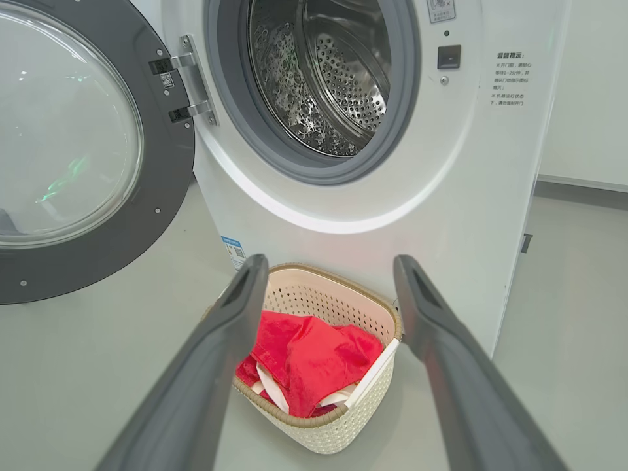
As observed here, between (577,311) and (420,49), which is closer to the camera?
(420,49)

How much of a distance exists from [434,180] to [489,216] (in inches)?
3.14

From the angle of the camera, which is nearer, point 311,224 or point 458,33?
point 458,33

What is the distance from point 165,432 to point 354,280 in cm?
52.9

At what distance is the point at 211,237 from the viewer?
1123 mm

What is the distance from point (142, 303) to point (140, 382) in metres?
0.290

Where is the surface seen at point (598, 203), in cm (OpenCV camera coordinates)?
(82.4, -9.6, 89.4)

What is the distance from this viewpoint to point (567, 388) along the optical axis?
478 millimetres

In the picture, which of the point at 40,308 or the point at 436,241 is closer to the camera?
the point at 436,241

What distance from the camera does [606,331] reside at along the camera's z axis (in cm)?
55.0

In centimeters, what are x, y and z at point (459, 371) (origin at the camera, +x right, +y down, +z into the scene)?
(3.3, 3.1, 7.0)

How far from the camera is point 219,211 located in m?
0.701

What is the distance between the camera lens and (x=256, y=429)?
0.510 meters

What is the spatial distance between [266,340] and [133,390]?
323mm

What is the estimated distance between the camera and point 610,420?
16.73 inches

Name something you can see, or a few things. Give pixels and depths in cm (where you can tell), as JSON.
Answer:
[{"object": "washing machine door", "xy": [162, 196]}, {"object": "hinge", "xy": [197, 81], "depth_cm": 54.1}, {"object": "drum", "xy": [326, 79]}, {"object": "glass window", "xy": [18, 123]}]

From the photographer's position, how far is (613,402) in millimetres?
445

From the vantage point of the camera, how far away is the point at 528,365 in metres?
0.525
